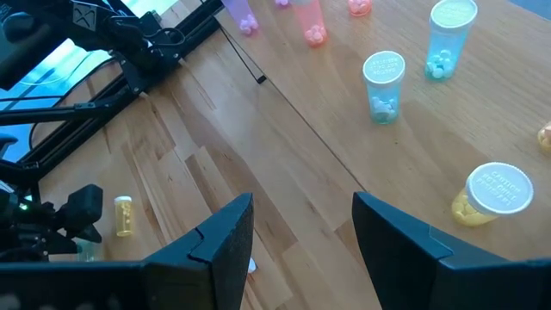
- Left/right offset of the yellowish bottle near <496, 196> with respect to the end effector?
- right 9.5 centimetres
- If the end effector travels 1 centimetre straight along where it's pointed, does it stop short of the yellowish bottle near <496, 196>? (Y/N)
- Y
